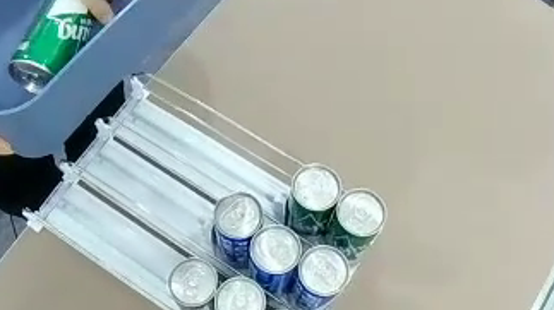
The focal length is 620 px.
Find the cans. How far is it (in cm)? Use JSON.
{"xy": [277, 250], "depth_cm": 60.9}
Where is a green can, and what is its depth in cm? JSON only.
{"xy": [55, 33], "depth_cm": 50.6}
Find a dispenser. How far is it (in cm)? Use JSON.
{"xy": [146, 161], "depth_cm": 80.1}
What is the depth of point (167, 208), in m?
0.779
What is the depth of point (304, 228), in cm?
69.0
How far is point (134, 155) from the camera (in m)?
0.804
